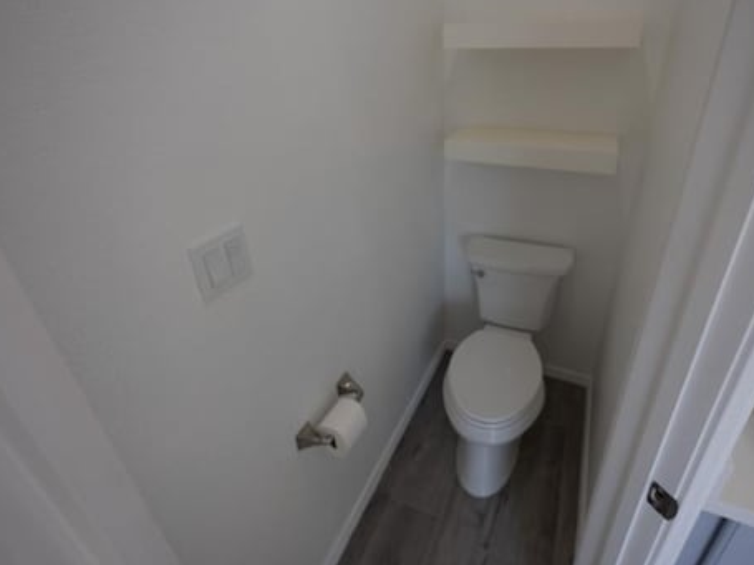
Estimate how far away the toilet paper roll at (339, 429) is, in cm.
94.8
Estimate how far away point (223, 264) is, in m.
0.650
